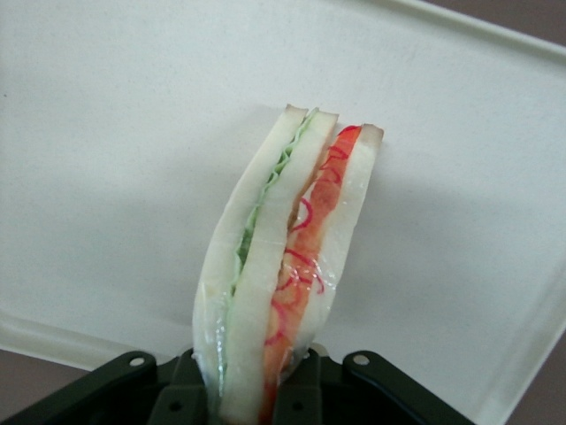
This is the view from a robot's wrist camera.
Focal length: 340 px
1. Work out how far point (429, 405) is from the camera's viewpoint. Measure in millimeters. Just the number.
91
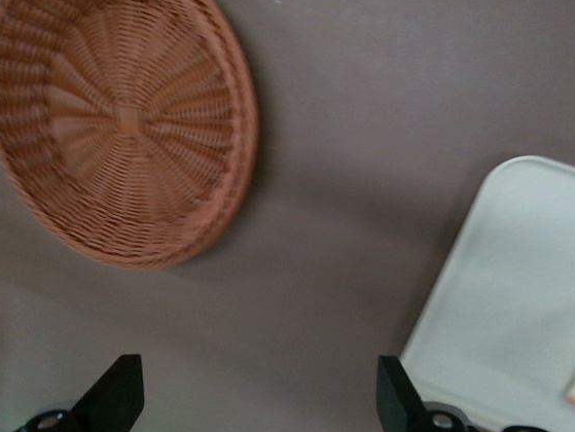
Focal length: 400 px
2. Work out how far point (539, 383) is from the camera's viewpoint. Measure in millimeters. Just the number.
378
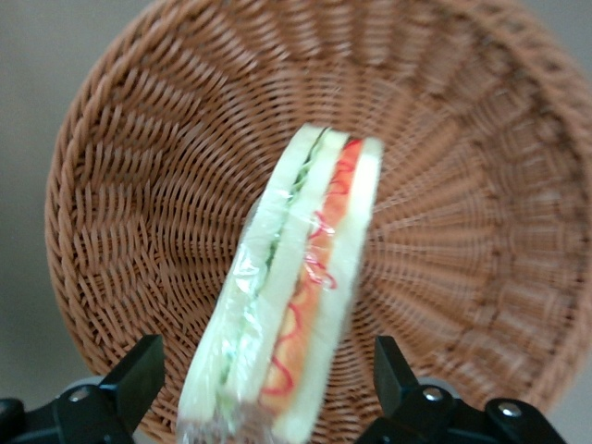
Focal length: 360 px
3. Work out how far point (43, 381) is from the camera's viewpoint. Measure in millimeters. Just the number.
267
